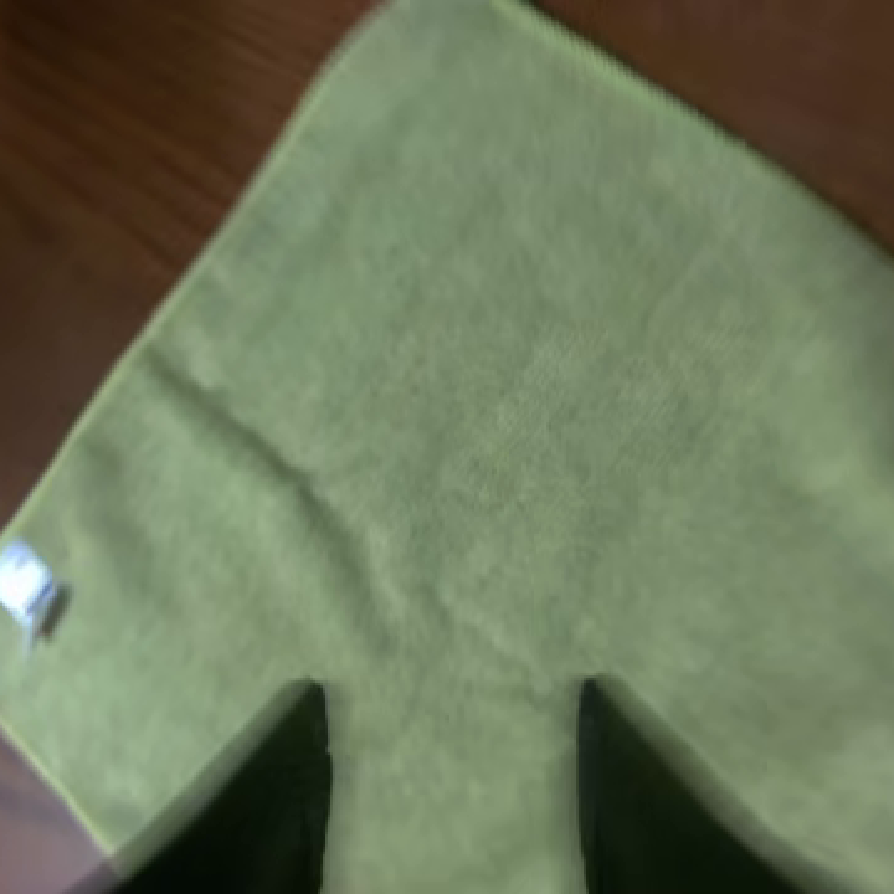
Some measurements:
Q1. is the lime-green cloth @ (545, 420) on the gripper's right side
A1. yes

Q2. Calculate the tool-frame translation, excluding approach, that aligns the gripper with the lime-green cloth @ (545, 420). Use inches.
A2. right by 1.2 in, down by 0.8 in

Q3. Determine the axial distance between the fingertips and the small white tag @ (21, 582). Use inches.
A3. 6.7 in

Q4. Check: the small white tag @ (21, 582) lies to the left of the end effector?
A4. yes

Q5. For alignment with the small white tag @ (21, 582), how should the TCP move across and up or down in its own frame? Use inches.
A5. left by 6.1 in, down by 3.8 in

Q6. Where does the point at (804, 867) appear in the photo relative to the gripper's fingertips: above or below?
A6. below

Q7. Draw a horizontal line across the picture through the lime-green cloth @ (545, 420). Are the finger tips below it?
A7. yes

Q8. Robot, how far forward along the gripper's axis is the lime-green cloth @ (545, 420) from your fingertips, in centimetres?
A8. 14.7 cm

